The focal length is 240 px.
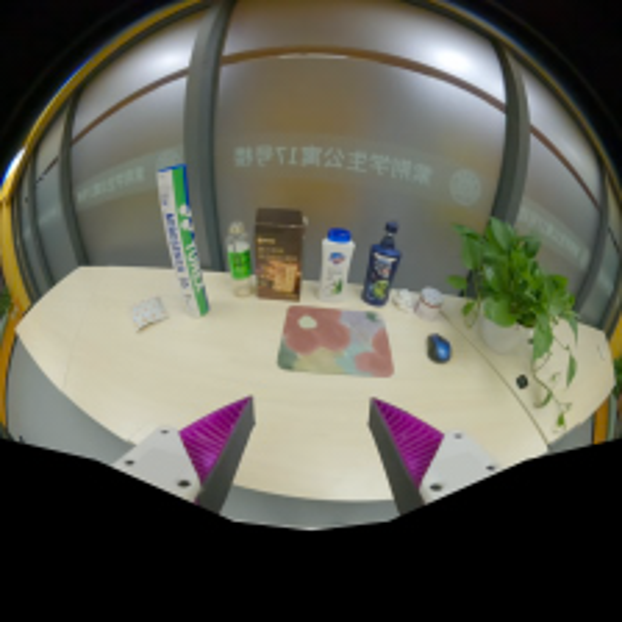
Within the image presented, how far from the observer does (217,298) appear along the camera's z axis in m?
0.610

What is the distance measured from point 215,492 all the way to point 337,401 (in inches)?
14.46

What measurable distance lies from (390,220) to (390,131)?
325mm

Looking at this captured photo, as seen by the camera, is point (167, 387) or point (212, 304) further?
point (212, 304)

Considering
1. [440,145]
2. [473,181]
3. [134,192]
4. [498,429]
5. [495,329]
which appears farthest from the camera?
[134,192]

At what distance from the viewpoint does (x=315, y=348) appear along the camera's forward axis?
1.651 ft

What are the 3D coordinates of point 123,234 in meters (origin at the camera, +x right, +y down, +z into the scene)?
(-0.863, -0.347, 0.818)

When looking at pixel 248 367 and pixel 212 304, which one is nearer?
pixel 248 367

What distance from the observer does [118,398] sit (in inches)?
13.84

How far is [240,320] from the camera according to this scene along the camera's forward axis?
1.820 ft

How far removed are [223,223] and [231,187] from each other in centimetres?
15.0

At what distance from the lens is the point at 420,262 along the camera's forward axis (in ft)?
2.868

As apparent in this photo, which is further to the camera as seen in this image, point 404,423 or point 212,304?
point 212,304

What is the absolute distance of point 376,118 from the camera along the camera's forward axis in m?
0.562

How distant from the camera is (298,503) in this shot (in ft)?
2.907

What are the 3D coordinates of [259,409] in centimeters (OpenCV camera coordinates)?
(-9.0, 17.2, 39.1)

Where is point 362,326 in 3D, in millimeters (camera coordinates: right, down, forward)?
(120, 38, 564)

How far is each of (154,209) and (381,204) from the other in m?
0.865

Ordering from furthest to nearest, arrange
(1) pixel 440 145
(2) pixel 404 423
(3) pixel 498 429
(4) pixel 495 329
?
(1) pixel 440 145 > (4) pixel 495 329 > (3) pixel 498 429 > (2) pixel 404 423

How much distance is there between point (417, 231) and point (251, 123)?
0.702 m

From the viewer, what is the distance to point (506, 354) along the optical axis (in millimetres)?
506

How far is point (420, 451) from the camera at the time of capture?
0.295 ft

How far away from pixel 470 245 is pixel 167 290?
34.23 inches
